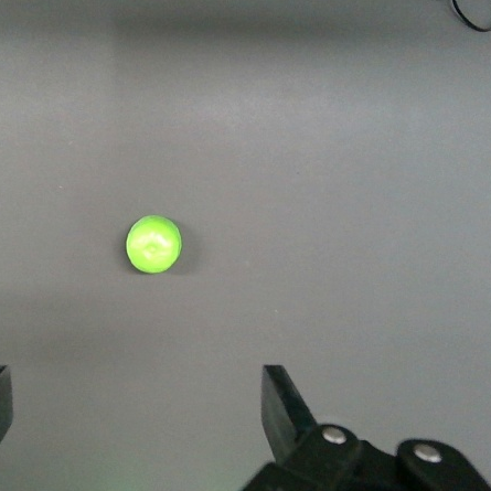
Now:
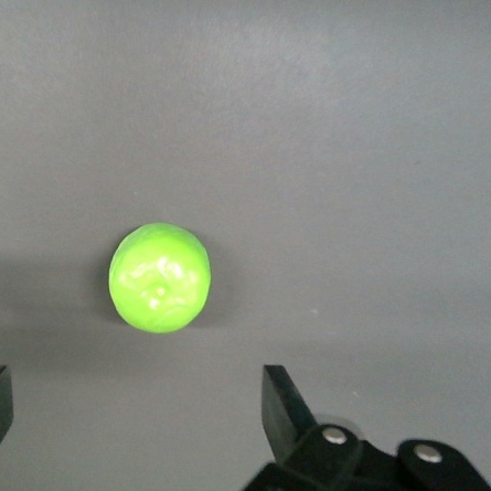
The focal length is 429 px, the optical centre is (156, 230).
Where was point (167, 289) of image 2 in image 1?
[155, 248]
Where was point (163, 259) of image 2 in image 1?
[153, 233]
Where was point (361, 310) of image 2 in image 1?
[273, 260]
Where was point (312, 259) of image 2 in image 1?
[242, 232]
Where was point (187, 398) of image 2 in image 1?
[175, 317]
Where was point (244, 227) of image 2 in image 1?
[201, 216]
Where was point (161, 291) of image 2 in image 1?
[152, 249]
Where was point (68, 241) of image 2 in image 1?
[103, 228]
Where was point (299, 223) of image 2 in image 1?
[232, 211]
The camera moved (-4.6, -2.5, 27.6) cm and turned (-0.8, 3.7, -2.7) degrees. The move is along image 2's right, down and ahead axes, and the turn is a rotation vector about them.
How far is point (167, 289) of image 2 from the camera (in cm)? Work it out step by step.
In image 1: (155, 248)
Lens distortion: small
With the camera's turn undone = (155, 248) rotated by (0.8, -3.7, 2.7) degrees = (127, 241)
Disparity in y = 241 - 289 = -48 px
Pixels from centre = 241 - 230 = 11 px
Depth = (focal length * move down - pixels from centre * move ahead) / disparity = (429 * (-2.5) - 11 * 27.6) / (-48) = (-1072.5 - 303.6) / (-48) = -1376.1 / (-48) = 28.7 cm
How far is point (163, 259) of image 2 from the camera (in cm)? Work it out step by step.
In image 1: (153, 233)
Lens distortion: small
With the camera's turn undone = (153, 233) rotated by (0.8, -3.7, 2.7) degrees = (125, 226)
Disparity in x = 125 - 163 = -38 px
Pixels from centre = 125 - 156 = -31 px
Depth = (focal length * move right - pixels from centre * move ahead) / disparity = (429 * (-4.6) - (-31) * 27.6) / (-38) = (-1973.4 - (-855.6)) / (-38) = -1117.8 / (-38) = 29.4 cm
